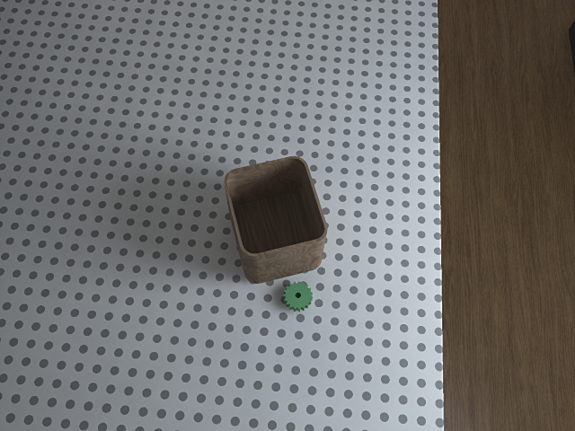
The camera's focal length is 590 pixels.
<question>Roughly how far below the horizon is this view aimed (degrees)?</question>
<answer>65</answer>
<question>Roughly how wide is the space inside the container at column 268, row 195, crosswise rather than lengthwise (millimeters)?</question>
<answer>95</answer>
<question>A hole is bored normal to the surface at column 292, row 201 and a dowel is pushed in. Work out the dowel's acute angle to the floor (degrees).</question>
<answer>90</answer>
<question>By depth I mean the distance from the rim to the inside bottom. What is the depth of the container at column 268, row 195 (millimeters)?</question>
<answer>92</answer>
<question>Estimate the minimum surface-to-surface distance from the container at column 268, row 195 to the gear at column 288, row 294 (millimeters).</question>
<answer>12</answer>
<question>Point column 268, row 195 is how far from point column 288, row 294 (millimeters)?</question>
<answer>138</answer>
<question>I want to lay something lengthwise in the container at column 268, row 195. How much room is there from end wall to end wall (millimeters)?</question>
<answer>108</answer>
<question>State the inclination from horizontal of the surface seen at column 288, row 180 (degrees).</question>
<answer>90</answer>
